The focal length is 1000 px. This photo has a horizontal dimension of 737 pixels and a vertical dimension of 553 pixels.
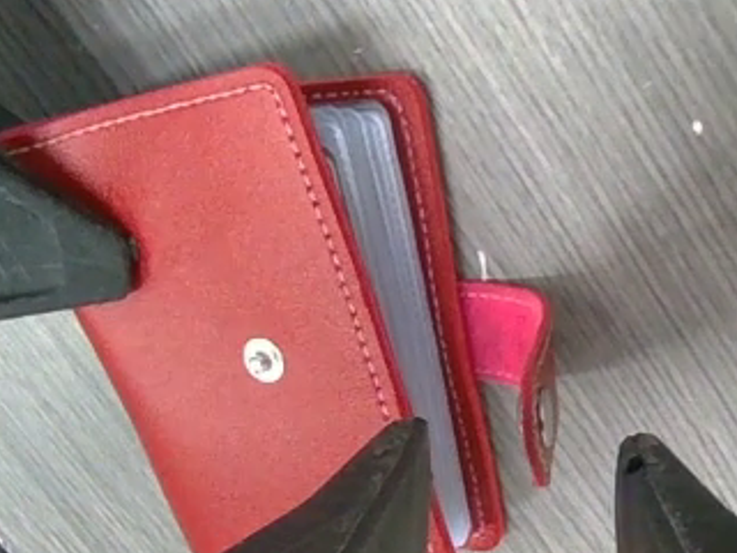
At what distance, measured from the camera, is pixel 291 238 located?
0.584 feet

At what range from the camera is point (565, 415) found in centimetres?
19.8

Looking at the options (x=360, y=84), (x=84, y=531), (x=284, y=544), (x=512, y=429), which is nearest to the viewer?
(x=284, y=544)

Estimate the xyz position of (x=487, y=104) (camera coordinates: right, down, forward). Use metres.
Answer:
(0.022, -0.031, 0.180)

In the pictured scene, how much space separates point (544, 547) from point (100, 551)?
12.7cm

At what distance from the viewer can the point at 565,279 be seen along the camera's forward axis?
0.186 meters

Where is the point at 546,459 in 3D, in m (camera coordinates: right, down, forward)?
(0.037, 0.038, 0.201)

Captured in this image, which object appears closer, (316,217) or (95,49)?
(316,217)

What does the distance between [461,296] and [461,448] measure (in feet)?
0.104

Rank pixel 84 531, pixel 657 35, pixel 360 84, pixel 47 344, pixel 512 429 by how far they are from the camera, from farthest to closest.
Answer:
pixel 84 531 → pixel 47 344 → pixel 512 429 → pixel 360 84 → pixel 657 35

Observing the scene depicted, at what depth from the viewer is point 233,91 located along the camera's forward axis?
171mm

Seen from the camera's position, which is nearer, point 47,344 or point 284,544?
point 284,544

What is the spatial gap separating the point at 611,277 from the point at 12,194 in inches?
4.19

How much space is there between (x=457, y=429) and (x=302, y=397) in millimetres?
32

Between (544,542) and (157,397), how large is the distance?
87 millimetres

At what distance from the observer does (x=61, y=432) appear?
0.264 metres

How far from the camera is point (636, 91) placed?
0.167 m

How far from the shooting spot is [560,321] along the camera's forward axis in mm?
190

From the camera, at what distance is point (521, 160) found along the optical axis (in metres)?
0.180

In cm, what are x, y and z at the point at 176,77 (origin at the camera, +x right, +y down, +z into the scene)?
(-3.6, -3.9, 20.6)

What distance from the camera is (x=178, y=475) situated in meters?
0.218

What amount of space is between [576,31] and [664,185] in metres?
0.031
